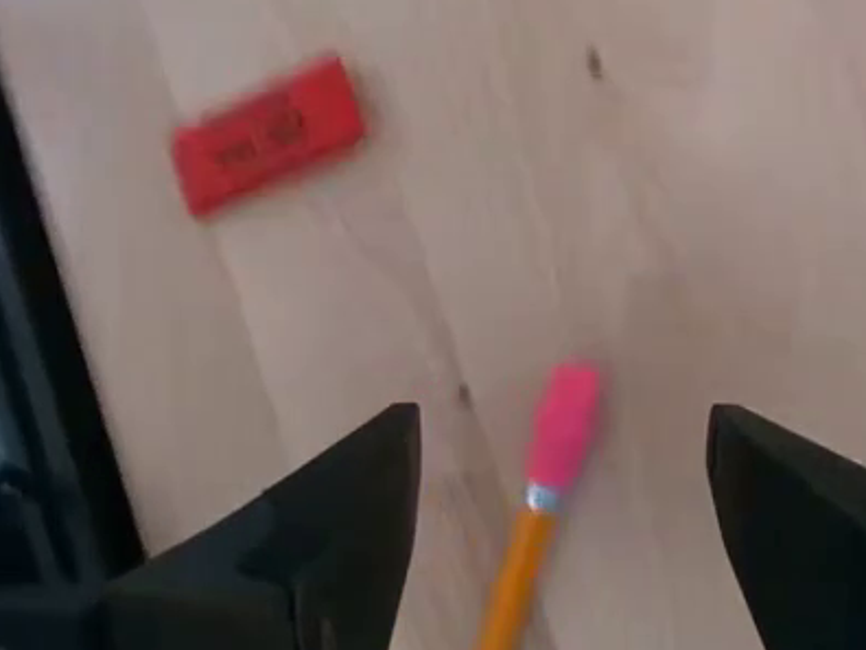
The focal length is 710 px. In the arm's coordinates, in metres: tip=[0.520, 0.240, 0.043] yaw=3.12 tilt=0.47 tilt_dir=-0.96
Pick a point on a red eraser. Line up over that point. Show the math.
Red eraser: pixel (252, 143)
Going straight down, the gripper lands at: (619, 398)
Error right in the image ≈ -0.084 m
Error up in the image ≈ 0.057 m
Image right, in the arm's axes = (cos(yaw), sin(yaw)) = (cos(3.12), sin(3.12)) = (-1.000, 0.022)
Image up, in the arm's axes = (-sin(yaw), cos(yaw)) = (-0.022, -1.000)
Move = error right · image right + error up · image up = -0.084 · (-1.000, 0.022) + 0.057 · (-0.022, -1.000) = (0.083, -0.059) m
Goal = tip + move = (0.520, 0.240) + (0.083, -0.059) = (0.603, 0.181) m
Distance to move = √(0.083² + (-0.059)²) = 0.102 m
Lined up before the move (within 0.02 m)? 0.102 ≥ 0.02, so no
